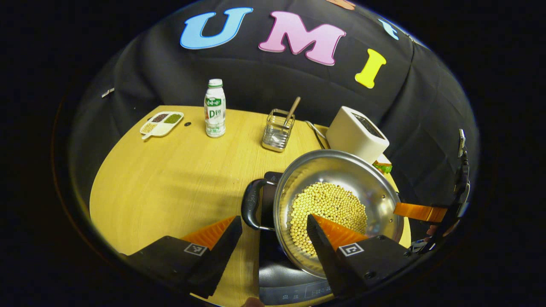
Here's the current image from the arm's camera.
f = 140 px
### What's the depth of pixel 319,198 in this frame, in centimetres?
24.6 centimetres

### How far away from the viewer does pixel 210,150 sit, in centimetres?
37.3 centimetres

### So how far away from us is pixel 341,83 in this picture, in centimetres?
55.9 centimetres

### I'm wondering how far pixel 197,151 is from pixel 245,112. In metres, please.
0.306 metres

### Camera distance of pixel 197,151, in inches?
14.3 inches

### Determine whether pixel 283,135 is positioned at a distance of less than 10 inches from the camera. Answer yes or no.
no

